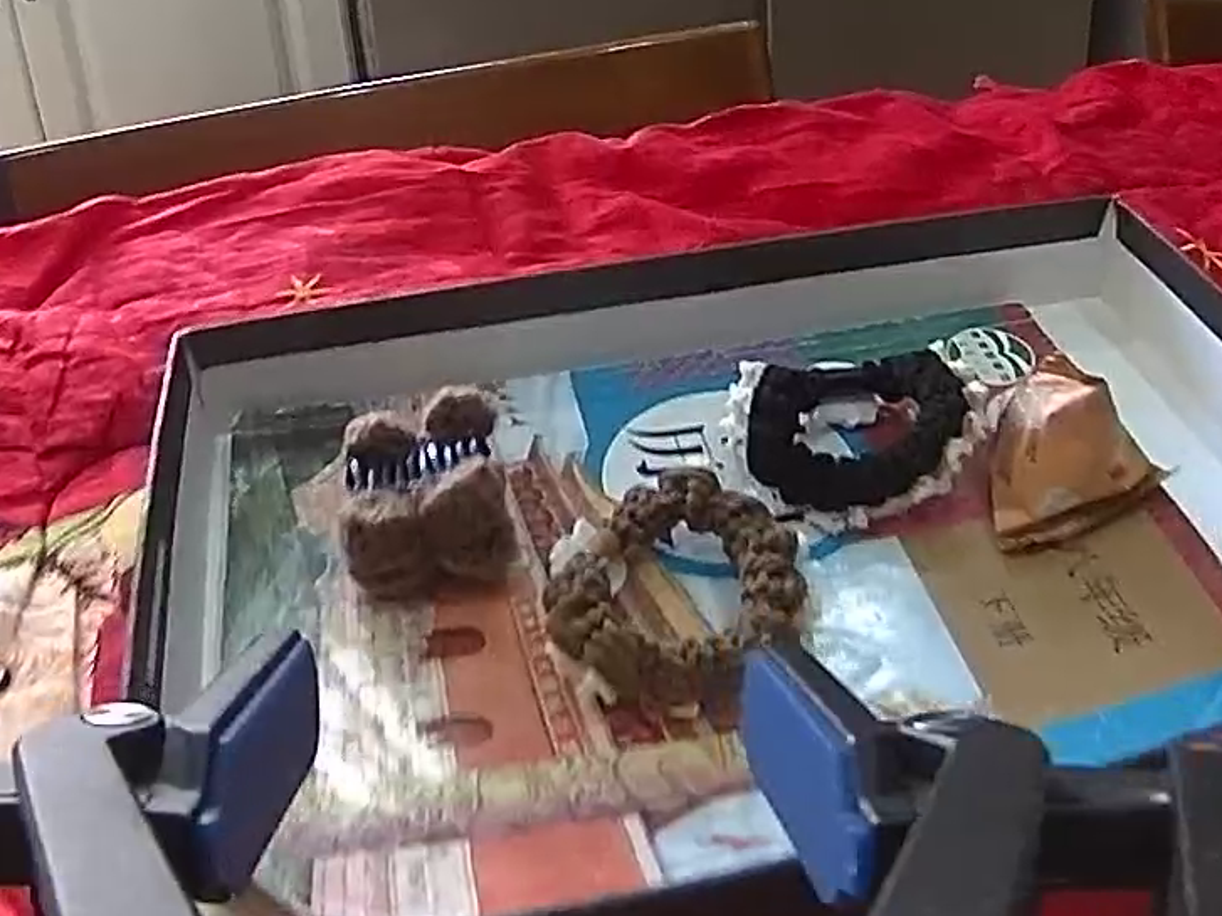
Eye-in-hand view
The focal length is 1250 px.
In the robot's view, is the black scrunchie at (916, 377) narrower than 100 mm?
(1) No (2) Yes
(2)
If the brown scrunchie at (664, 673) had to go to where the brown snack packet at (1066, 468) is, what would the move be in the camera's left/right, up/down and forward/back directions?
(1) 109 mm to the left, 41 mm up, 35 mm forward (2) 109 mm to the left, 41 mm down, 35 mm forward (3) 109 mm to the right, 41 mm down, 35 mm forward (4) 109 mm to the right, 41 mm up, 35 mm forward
(4)
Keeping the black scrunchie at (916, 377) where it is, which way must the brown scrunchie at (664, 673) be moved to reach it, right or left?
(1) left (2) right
(2)
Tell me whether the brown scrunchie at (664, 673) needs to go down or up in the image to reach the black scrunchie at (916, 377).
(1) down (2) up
(2)
